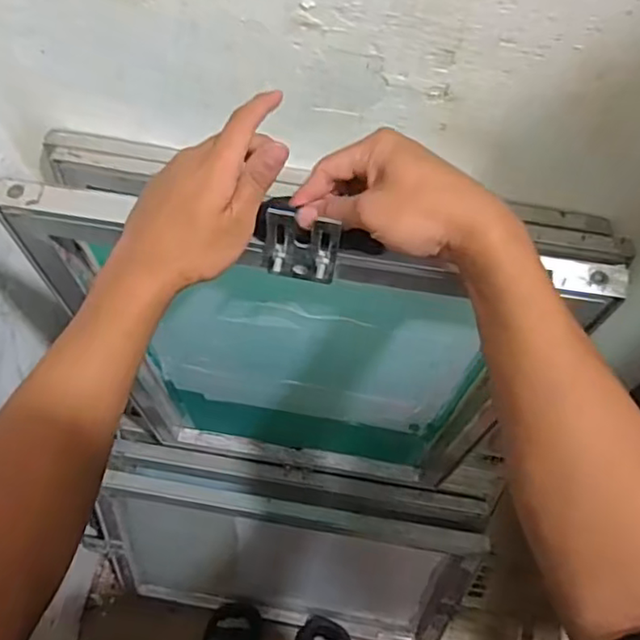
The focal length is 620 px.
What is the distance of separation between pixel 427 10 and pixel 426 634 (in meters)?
1.185

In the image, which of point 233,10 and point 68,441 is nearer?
point 68,441

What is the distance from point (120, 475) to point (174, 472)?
3.46 inches

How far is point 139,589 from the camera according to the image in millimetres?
1340

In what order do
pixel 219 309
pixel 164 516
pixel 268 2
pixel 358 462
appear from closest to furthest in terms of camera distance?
pixel 268 2 → pixel 219 309 → pixel 358 462 → pixel 164 516

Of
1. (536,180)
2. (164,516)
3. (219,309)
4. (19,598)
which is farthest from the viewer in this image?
(164,516)

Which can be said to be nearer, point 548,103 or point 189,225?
point 189,225

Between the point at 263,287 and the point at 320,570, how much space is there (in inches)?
36.90

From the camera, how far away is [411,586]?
1293 millimetres

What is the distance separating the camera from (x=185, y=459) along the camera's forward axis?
40.82 inches

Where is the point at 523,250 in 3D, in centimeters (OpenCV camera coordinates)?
(11.6, -4.0, 35.7)

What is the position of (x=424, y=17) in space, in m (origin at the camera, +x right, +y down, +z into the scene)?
(0.090, -0.260, 0.537)

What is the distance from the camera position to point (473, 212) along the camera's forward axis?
36.1 centimetres

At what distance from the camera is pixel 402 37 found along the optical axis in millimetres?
559

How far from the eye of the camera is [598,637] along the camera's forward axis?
305 mm

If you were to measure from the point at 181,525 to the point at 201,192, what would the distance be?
44.76 inches

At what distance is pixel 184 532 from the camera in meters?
1.369

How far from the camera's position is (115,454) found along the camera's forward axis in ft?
3.409

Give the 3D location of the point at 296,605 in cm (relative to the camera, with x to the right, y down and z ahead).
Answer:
(-5.0, 61.2, 131.6)

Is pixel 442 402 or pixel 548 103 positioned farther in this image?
pixel 442 402

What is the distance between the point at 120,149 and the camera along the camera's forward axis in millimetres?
744

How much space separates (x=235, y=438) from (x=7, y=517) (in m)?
0.713

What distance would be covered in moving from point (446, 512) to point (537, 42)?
0.739 meters
